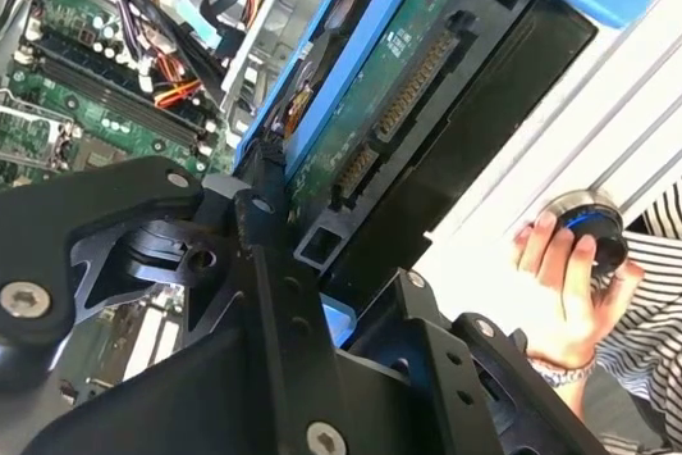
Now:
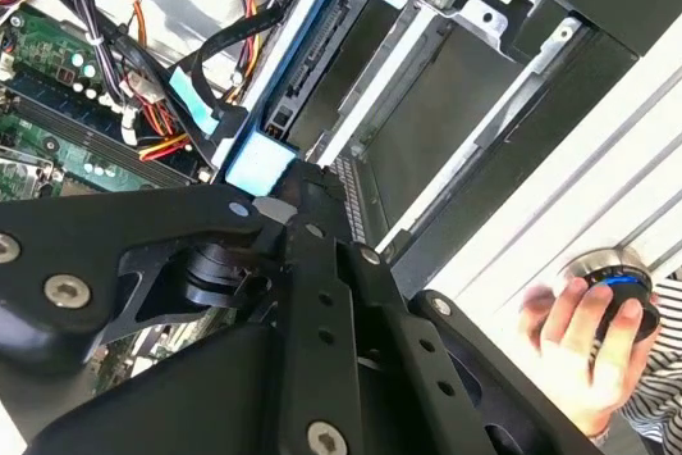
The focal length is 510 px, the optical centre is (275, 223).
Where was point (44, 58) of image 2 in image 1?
[67, 22]
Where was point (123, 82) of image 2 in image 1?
[140, 36]
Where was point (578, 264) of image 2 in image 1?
[555, 205]
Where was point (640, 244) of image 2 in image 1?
[611, 185]
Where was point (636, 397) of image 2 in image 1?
[623, 353]
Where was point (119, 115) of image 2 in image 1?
[135, 70]
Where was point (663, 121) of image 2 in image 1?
[621, 69]
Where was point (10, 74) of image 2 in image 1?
[38, 35]
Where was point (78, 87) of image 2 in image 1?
[98, 47]
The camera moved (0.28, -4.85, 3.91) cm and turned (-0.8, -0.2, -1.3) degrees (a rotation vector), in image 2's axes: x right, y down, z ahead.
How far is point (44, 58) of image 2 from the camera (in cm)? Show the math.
In image 1: (67, 22)
Lens distortion: small
Corrected for the turn = (67, 22) rotated by (0.8, 0.2, 1.3) degrees = (73, 9)
Parallax in y = 9 - 58 = -49 px
Pixels from centre = 9 - 223 = -214 px
Depth = (focal length · move down - pixels from centre · move ahead) / parallax = (510 · (-4.85) - (-214) · 3.91) / (-49) = (-2473.5 - (-836.74)) / (-49) = -1636.76 / (-49) = 33.4 cm
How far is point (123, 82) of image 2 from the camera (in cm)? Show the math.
In image 1: (140, 36)
Lens distortion: small
Corrected for the turn = (140, 36) rotated by (0.8, 0.2, 1.3) degrees = (146, 25)
Parallax in y = 25 - 82 = -57 px
Pixels from centre = 25 - 223 = -198 px
Depth = (focal length · move down - pixels from centre · move ahead) / parallax = (510 · (-4.85) - (-198) · 3.91) / (-57) = (-2473.5 - (-774.18)) / (-57) = -1699.32 / (-57) = 29.8 cm
